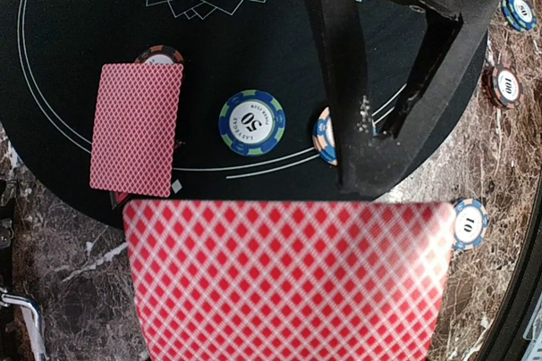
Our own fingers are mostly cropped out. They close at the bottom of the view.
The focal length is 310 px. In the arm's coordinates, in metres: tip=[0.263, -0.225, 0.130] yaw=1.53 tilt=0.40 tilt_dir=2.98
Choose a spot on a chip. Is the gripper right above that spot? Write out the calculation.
Chip: pixel (251, 117)
Spot straight below the gripper: (275, 259)
Gap right in the image ≈ -0.014 m
Gap up in the image ≈ 0.093 m
Image right, in the arm's axes = (cos(yaw), sin(yaw)) = (cos(1.53), sin(1.53)) = (0.041, 0.999)
Image up, in the arm's axes = (-sin(yaw), cos(yaw)) = (-0.999, 0.041)
Move = gap right * image right + gap up * image up = -0.014 * (0.041, 0.999) + 0.093 * (-0.999, 0.041) = (-0.093, -0.010) m
Goal = tip + move = (0.263, -0.225) + (-0.093, -0.010) = (0.170, -0.235) m
Length of the move = sqrt((-0.093)^2 + (-0.010)^2) = 0.094 m
Lined up (within 0.02 m)? 0.094 >= 0.02, so no
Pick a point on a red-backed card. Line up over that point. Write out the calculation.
Red-backed card: pixel (138, 95)
Spot straight below the gripper: (275, 259)
Gap right in the image ≈ -0.090 m
Gap up in the image ≈ 0.113 m
Image right, in the arm's axes = (cos(yaw), sin(yaw)) = (cos(1.53), sin(1.53)) = (0.041, 0.999)
Image up, in the arm's axes = (-sin(yaw), cos(yaw)) = (-0.999, 0.041)
Move = gap right * image right + gap up * image up = -0.090 * (0.041, 0.999) + 0.113 * (-0.999, 0.041) = (-0.117, -0.085) m
Goal = tip + move = (0.263, -0.225) + (-0.117, -0.085) = (0.146, -0.310) m
Length of the move = sqrt((-0.117)^2 + (-0.085)^2) = 0.145 m
Already lined up (within 0.02 m)? 0.145 >= 0.02, so no
